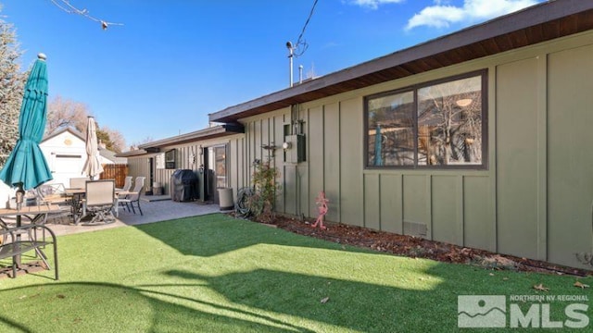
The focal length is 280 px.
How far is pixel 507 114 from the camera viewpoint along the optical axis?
11.6 ft

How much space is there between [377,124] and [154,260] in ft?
13.7

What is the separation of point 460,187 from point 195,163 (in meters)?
9.16

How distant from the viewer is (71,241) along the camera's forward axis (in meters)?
4.76

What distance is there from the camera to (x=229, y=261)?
3.62 meters

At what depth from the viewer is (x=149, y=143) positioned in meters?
13.0

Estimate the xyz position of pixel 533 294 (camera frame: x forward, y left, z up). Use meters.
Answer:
(2.47, -2.11, -1.14)

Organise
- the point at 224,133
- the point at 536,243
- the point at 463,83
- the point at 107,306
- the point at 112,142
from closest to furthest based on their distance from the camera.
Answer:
1. the point at 107,306
2. the point at 536,243
3. the point at 463,83
4. the point at 224,133
5. the point at 112,142

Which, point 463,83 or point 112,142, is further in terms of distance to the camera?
point 112,142

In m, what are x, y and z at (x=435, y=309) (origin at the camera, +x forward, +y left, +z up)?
(2.28, -1.15, -1.18)

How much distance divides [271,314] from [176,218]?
16.9 feet

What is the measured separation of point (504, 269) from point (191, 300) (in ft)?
11.1

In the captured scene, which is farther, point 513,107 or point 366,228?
point 366,228

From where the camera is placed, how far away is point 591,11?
2617mm

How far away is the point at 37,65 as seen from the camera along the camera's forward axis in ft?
11.8

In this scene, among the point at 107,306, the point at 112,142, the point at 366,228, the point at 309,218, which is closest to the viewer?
the point at 107,306

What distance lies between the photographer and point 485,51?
356cm

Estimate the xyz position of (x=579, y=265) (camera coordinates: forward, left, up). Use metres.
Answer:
(3.07, -3.14, -1.11)

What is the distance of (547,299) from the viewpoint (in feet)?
7.81

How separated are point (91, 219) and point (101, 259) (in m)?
3.91

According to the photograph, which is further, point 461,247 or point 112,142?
point 112,142

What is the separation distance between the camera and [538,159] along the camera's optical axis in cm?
329

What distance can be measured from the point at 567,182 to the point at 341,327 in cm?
309
